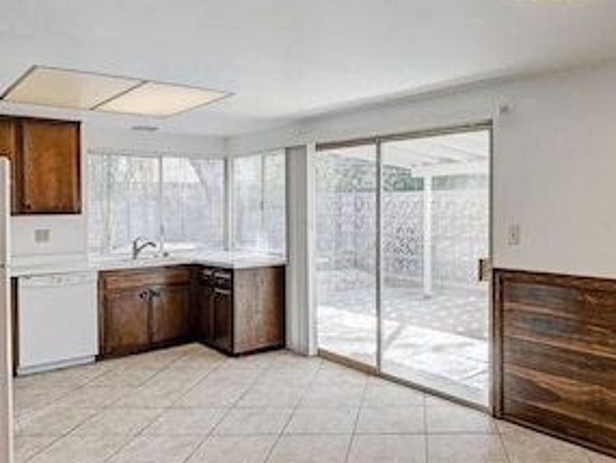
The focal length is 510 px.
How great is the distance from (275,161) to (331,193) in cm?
103

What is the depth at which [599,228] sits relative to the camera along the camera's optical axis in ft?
9.11

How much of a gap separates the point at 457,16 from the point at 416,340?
11.0ft

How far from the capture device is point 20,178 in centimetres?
524

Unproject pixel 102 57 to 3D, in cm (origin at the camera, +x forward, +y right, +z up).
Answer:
(309, -110, 98)

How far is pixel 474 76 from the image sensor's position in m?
3.16

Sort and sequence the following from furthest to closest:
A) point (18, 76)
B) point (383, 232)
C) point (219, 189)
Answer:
point (219, 189)
point (383, 232)
point (18, 76)

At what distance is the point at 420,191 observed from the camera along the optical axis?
4.22 metres

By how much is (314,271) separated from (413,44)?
114 inches

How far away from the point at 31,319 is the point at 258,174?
2.55m

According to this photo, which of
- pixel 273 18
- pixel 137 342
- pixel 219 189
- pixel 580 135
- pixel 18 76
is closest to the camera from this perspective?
pixel 273 18

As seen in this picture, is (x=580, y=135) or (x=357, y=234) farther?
(x=357, y=234)

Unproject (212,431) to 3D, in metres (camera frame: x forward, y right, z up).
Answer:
(3.54, -0.56, -1.28)

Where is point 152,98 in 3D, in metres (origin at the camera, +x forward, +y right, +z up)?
(4.17, -1.13, 1.03)

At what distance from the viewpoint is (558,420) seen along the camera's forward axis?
303 cm

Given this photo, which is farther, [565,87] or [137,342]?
[137,342]

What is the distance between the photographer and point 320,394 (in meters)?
4.08

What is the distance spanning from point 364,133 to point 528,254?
1.80m

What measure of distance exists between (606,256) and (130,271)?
4.33 m

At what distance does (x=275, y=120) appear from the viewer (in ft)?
17.0

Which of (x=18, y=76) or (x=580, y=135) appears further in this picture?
(x=18, y=76)

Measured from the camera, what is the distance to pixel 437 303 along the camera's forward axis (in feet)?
14.9

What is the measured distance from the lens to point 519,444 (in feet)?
9.89
